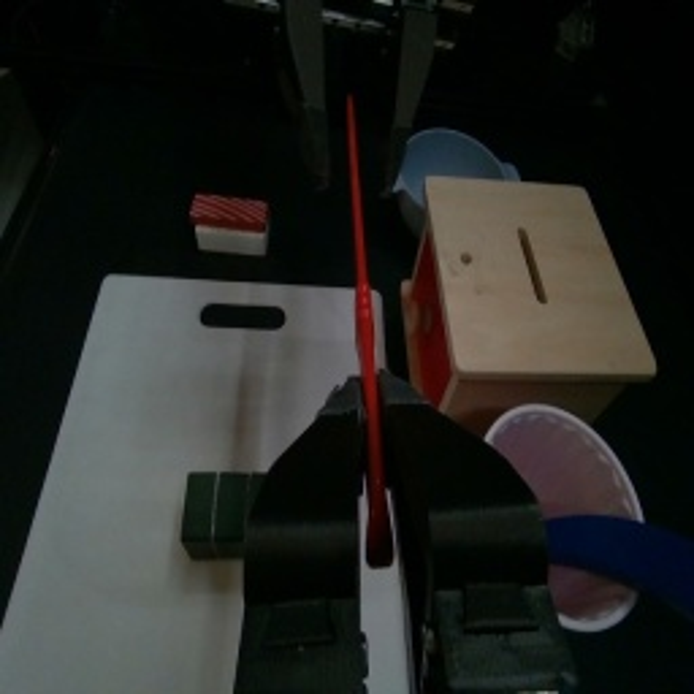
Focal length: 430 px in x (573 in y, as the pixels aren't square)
So which is further, pixel (492, 286) or the salmon sushi toy at pixel (229, 220)?
the salmon sushi toy at pixel (229, 220)

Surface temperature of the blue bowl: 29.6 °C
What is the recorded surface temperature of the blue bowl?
29.6 °C

What's the depth to the point at pixel (226, 502)?
0.29 metres

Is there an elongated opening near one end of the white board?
Yes, the white board has an elongated opening near one end.

Pixel (82, 109): less than 0.2 metres from camera? Reply YES or NO.
NO

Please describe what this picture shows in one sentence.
A dark robotic gripper holds a thin red object above a dark work surface on which various household and toy items are arranged.

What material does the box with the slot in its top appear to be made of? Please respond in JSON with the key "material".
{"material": "wood"}

